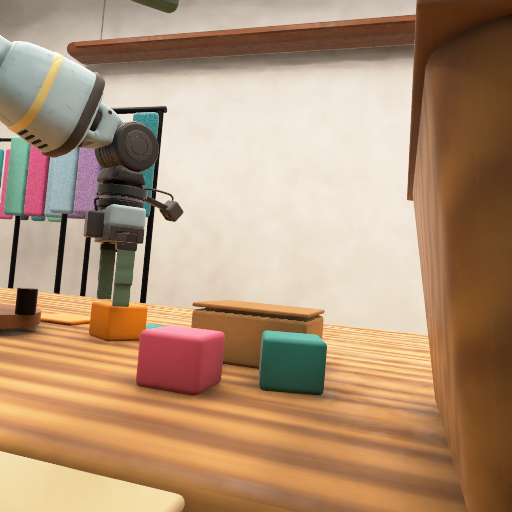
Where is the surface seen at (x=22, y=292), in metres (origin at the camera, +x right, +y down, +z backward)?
(-0.313, 0.049, -0.635)

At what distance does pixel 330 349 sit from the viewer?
29.38 inches

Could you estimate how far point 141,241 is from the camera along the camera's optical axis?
0.64 meters

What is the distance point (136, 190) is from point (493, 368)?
55.6 cm

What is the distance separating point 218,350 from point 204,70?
176.58 inches

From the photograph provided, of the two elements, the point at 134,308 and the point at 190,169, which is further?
the point at 190,169

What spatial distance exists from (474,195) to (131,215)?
51.6 cm

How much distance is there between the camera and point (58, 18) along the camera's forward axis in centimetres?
505.0

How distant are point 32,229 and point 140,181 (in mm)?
4828

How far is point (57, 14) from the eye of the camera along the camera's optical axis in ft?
16.59

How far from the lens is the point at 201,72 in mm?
4506

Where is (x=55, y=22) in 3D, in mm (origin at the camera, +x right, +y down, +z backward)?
(-2139, -2491, -5058)

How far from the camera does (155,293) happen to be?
4496 mm

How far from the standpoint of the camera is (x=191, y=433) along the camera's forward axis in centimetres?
30.7

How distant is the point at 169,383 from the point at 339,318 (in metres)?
3.68

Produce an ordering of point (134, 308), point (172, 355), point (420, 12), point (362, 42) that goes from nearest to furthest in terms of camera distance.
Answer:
point (420, 12), point (172, 355), point (134, 308), point (362, 42)

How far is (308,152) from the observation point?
4.15 m

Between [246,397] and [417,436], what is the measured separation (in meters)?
0.14

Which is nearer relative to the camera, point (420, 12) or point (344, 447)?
point (420, 12)

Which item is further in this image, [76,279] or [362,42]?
[76,279]

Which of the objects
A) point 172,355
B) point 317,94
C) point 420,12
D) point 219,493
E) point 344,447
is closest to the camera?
point 420,12

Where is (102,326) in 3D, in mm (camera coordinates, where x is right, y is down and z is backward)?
(-209, 96, -646)

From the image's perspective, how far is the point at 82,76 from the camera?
58.2 centimetres
